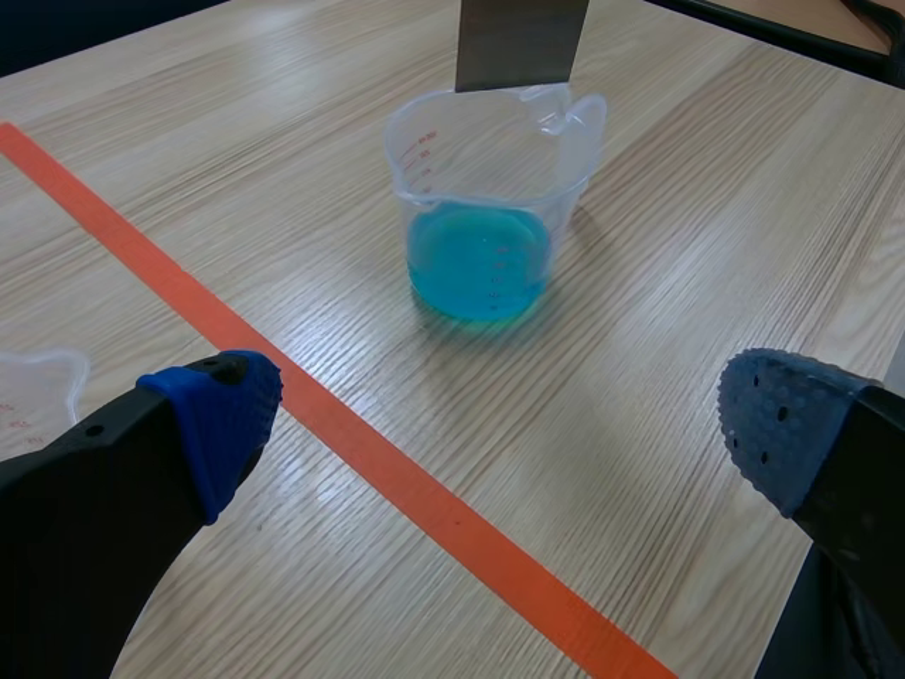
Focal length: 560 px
<question>Which of the blue-liquid cup and the blue liquid is the camera farther from?</question>
<answer>blue-liquid cup</answer>
<question>What's the minimum gripper opening that fits around the blue liquid, in mm? Digits only.</question>
<answer>69</answer>
